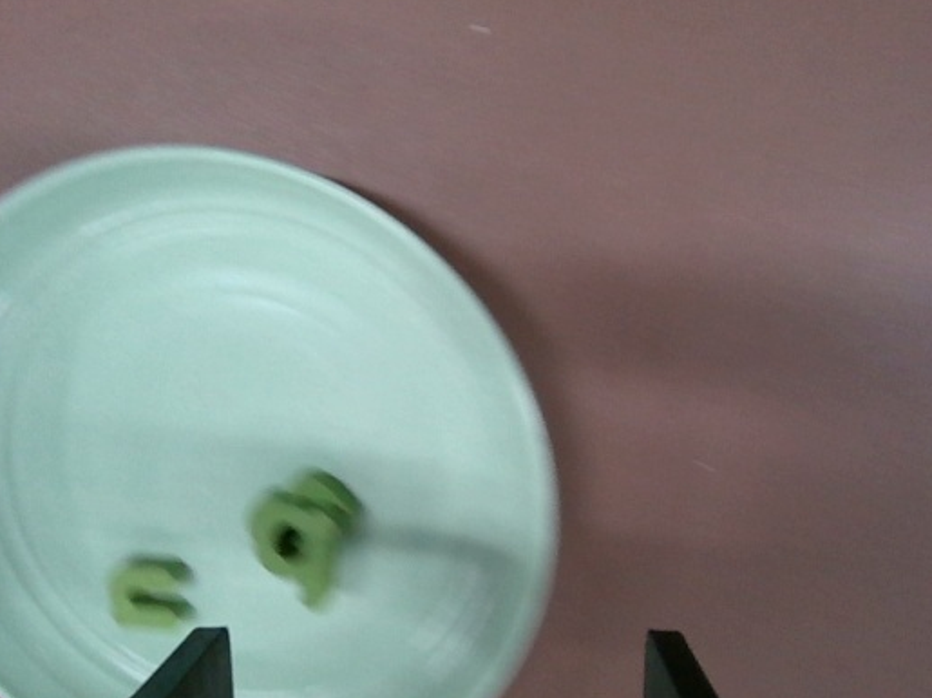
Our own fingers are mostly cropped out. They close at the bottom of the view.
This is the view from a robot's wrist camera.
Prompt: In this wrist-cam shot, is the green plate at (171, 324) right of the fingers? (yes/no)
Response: no

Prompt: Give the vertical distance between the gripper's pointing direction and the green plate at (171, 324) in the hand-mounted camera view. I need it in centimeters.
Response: up: 8.2 centimetres

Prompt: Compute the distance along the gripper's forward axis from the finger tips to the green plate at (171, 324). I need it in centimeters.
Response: 5.3 centimetres

